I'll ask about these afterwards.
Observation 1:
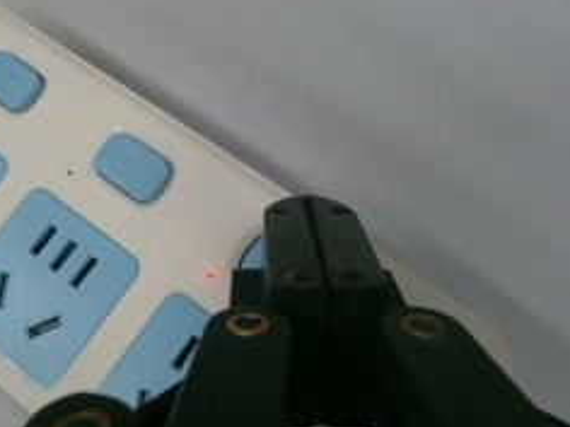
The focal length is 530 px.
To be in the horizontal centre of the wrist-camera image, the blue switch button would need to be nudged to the right.
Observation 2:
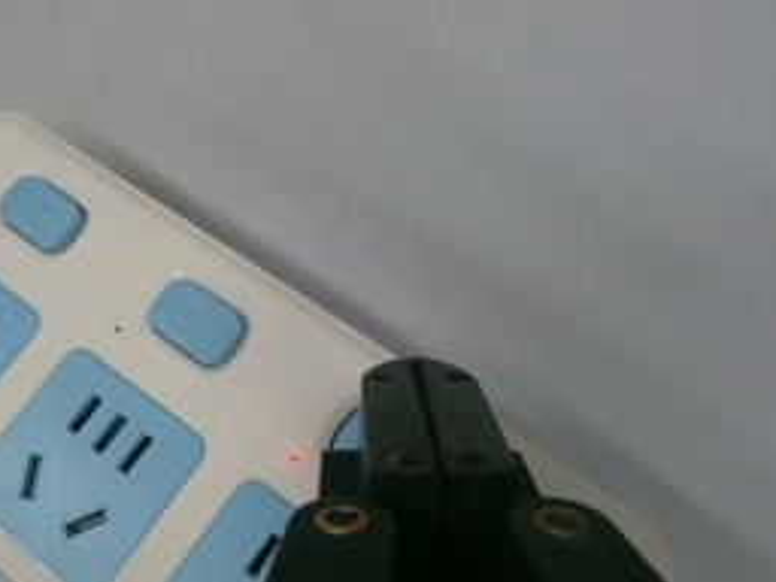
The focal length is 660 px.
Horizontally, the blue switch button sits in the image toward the left.
